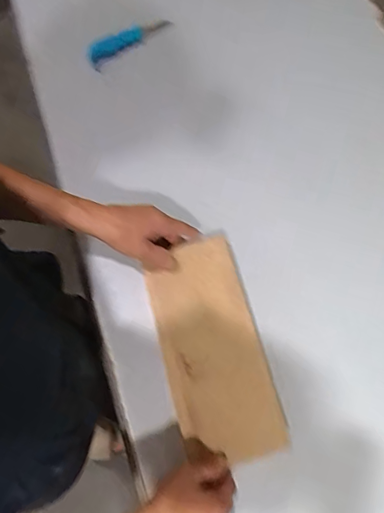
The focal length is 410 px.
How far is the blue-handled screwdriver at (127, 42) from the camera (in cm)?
76.1
